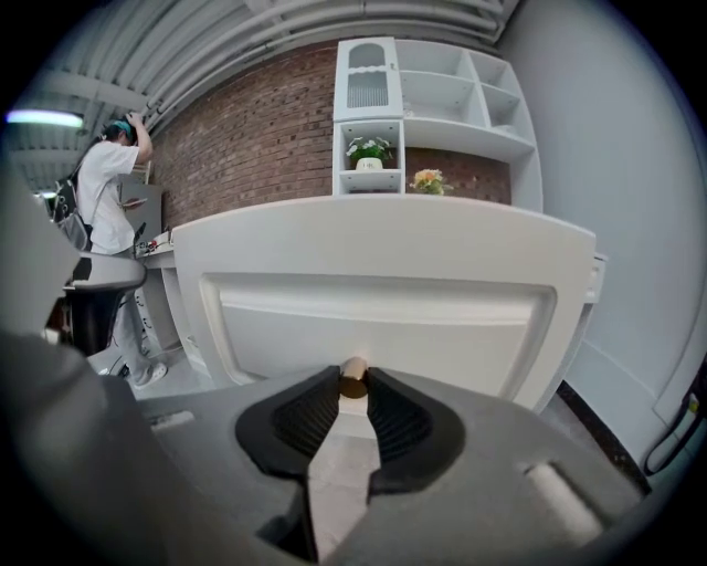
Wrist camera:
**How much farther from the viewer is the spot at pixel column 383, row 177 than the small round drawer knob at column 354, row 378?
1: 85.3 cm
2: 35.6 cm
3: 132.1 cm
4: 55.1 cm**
4

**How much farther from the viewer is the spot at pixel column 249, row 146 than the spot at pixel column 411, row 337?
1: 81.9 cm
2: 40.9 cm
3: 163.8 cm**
1

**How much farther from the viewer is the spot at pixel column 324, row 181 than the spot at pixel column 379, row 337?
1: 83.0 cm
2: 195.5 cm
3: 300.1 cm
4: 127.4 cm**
1

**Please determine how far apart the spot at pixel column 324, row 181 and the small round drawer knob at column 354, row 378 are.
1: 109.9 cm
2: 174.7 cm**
1

